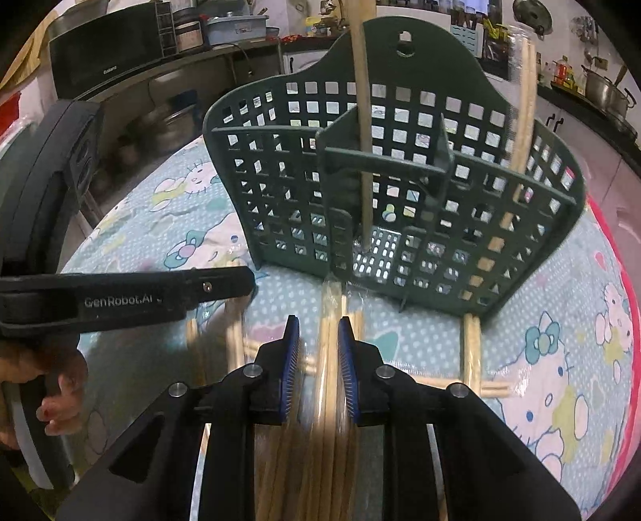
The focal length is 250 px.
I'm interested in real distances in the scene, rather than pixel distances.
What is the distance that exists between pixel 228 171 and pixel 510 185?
0.437 feet

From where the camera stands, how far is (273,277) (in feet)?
0.56

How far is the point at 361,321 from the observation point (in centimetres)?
14.1

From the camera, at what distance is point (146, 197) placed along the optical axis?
27.3cm

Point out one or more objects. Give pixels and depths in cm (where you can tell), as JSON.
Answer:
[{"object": "microwave", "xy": [108, 60]}, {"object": "dark green perforated utensil holder", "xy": [401, 192], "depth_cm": 16.3}]

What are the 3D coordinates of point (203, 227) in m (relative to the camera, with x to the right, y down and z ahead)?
(-0.109, -0.035, 0.215)

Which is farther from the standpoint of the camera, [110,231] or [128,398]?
[110,231]

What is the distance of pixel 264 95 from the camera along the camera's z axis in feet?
0.42

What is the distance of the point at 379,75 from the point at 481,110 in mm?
65

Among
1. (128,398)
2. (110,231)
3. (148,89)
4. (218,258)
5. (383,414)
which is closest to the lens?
(383,414)

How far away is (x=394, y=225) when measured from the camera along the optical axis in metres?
0.19

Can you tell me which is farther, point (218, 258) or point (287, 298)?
point (218, 258)

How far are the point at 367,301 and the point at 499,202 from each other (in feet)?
0.33

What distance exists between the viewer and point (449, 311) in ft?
0.46

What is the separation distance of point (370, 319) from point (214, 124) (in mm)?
143

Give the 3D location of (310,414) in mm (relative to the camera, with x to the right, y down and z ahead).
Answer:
(-4, 80, 112)

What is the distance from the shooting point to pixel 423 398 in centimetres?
6.4

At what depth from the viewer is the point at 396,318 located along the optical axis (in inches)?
5.74
